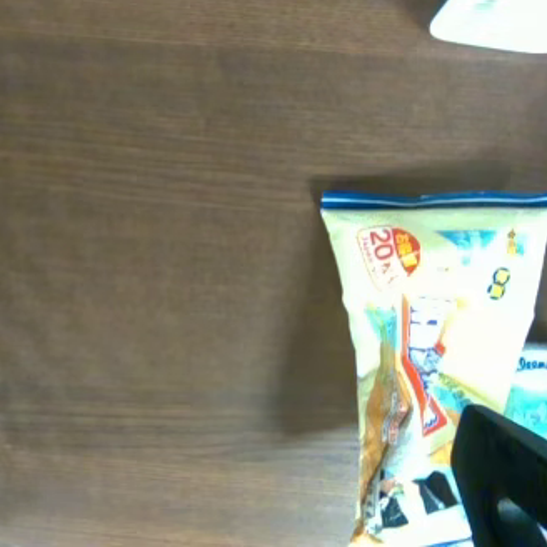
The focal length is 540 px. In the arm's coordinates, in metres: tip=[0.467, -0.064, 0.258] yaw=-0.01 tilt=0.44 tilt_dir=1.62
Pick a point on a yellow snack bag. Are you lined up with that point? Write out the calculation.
Yellow snack bag: pixel (441, 254)
Spot straight below the gripper: (202, 291)
Offset right in the image ≈ 0.142 m
Offset up in the image ≈ 0.027 m
Image right, in the arm's axes = (cos(yaw), sin(yaw)) = (cos(-0.01), sin(-0.01)) = (1.000, -0.010)
Image up, in the arm's axes = (-sin(yaw), cos(yaw)) = (0.010, 1.000)
Move = offset right · image right + offset up · image up = 0.142 · (1.000, -0.010) + 0.027 · (0.010, 1.000) = (0.142, 0.026) m
New position = tip + move = (0.467, -0.064) + (0.142, 0.026) = (0.609, -0.038) m
Length of the move = √(0.142² + 0.026²) = 0.144 m
Lined up (within 0.02 m)? 0.144 ≥ 0.02, so no
